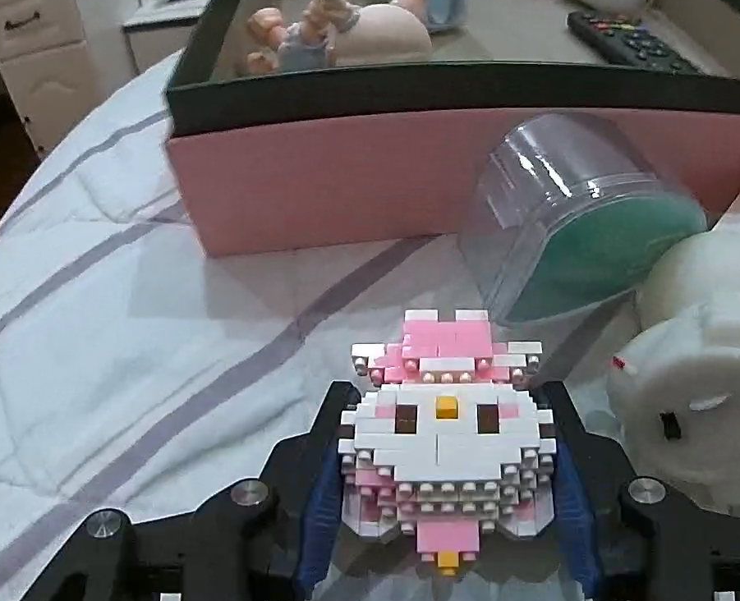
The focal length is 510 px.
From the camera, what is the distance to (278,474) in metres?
0.086

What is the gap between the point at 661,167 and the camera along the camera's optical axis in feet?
0.446

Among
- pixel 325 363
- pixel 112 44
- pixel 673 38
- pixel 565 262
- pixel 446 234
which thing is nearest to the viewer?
pixel 565 262

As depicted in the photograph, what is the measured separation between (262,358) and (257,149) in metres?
0.054

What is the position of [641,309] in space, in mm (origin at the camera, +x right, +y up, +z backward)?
(70, -3, -118)

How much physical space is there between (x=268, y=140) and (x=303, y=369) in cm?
5.9

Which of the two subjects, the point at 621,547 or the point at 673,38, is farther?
the point at 673,38

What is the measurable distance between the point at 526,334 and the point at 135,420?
0.107 m

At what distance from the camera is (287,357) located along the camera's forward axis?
0.433 ft

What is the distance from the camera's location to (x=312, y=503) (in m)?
0.079

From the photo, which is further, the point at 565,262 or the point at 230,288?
the point at 230,288

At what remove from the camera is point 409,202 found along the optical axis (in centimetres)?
14.4

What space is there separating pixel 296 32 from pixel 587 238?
135 mm

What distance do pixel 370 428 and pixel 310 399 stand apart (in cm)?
3.4

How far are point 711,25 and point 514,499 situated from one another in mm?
306

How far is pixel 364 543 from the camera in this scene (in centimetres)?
10.3

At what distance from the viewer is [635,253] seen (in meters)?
0.115

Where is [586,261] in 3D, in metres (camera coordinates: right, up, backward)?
(0.051, 0.009, -0.112)

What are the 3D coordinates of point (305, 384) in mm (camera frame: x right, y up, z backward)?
(-17, -21, -127)

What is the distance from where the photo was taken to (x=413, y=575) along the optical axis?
0.098 metres

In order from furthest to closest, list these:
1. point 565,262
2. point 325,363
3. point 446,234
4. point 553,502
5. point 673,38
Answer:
1. point 673,38
2. point 446,234
3. point 325,363
4. point 565,262
5. point 553,502

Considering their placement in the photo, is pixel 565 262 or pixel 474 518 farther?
pixel 565 262

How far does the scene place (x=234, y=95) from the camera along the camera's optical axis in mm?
114
